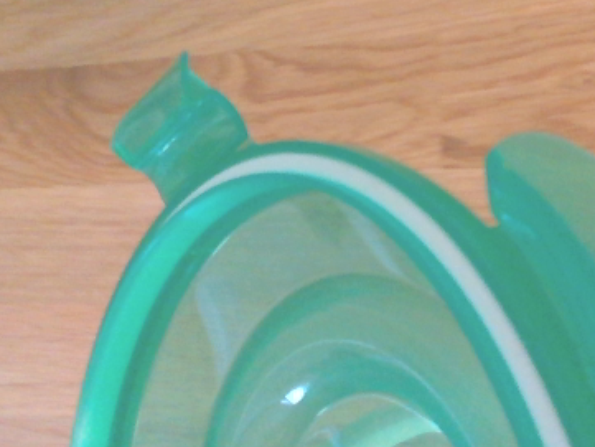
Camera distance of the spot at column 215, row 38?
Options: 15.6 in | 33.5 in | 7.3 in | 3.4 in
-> 15.6 in
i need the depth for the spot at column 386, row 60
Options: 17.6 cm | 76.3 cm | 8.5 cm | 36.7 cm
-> 36.7 cm
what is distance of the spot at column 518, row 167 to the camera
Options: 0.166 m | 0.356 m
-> 0.356 m
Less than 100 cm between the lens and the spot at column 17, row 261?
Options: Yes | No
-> Yes
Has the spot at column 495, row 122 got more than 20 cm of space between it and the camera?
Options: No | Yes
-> Yes
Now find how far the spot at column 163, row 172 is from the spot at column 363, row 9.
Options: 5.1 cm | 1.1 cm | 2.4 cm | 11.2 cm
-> 11.2 cm
